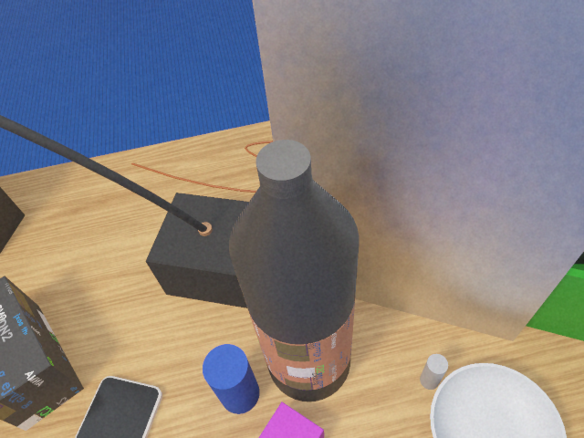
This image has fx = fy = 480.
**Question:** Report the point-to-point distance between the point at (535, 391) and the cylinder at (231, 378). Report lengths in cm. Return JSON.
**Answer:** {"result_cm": 28.5}

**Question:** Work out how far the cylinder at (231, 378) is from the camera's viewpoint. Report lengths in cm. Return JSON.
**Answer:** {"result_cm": 42.3}

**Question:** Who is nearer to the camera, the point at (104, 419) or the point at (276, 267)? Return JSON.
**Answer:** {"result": "point at (276, 267)"}

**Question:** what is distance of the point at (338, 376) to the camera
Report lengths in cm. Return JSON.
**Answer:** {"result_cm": 45.6}

